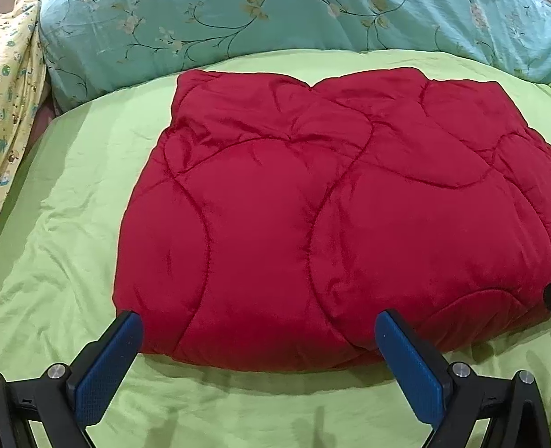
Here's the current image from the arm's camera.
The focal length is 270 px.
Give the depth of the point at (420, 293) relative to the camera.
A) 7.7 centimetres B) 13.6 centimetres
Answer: B
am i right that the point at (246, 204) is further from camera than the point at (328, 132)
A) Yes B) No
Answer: B
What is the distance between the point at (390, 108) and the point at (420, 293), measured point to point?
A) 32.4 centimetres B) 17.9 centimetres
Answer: B
